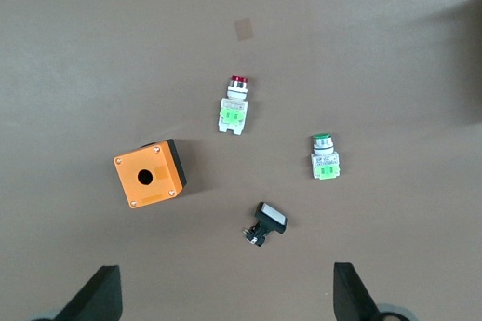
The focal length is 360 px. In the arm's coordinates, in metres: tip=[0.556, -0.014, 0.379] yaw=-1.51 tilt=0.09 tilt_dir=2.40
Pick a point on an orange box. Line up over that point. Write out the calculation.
Orange box: pixel (151, 169)
Spot straight below the gripper: (262, 139)
Gap right in the image: about -0.149 m
Gap up in the image: about -0.032 m
Image right, in the arm's axes = (cos(yaw), sin(yaw)) = (cos(-1.51), sin(-1.51)) = (0.061, -0.998)
Image up, in the arm's axes = (-sin(yaw), cos(yaw)) = (0.998, 0.061)
Move = gap right * image right + gap up * image up = -0.149 * (0.061, -0.998) + (-0.032) * (0.998, 0.061) = (-0.041, 0.147) m
Target = tip + move = (0.556, -0.014) + (-0.041, 0.147) = (0.515, 0.133) m
Distance to move = sqrt((-0.041)^2 + 0.147^2) = 0.153 m
Lined up to begin with (within 0.02 m)? 0.153 >= 0.02, so no
